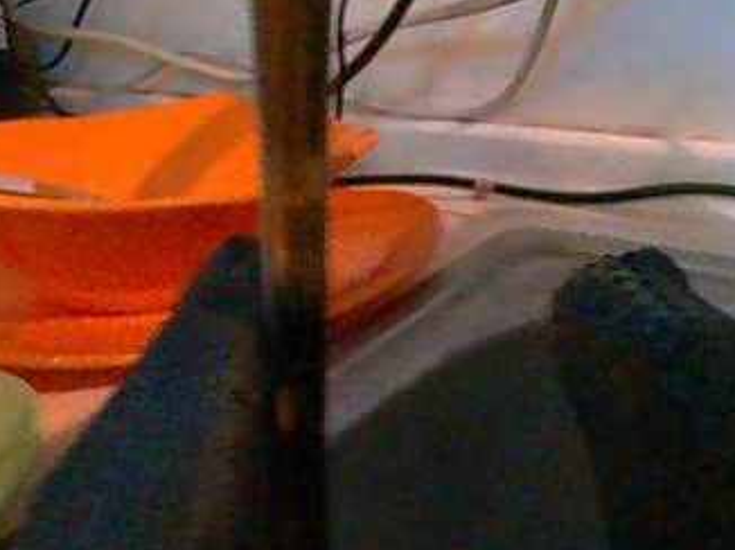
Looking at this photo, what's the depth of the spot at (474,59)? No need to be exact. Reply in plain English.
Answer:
In this image, the depth of the spot at (474,59) is roughly 48 centimeters.
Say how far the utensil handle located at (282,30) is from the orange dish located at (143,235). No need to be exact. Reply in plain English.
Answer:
Measured in 3D, the distance from the utensil handle located at (282,30) to the orange dish located at (143,235) is 23 centimeters.
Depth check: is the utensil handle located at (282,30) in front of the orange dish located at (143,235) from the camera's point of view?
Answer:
Yes
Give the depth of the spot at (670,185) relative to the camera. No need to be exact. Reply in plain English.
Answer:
From the viewpoint of this photo, the spot at (670,185) is 44 centimeters away.
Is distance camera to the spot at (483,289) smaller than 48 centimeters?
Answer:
Yes
